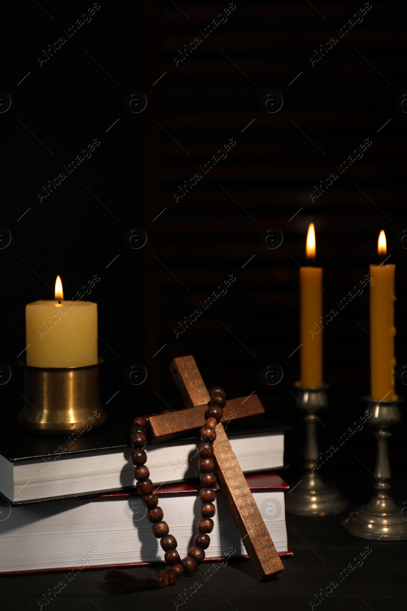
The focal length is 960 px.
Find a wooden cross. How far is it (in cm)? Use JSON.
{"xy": [222, 460], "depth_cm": 73.3}
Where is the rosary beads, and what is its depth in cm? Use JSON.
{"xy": [203, 492], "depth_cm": 72.9}
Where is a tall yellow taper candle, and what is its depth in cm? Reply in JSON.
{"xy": [382, 328], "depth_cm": 80.2}
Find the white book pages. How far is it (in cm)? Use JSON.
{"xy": [122, 469], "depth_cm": 73.5}
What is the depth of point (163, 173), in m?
0.94
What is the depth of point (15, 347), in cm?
96.9
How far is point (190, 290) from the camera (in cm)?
95.6
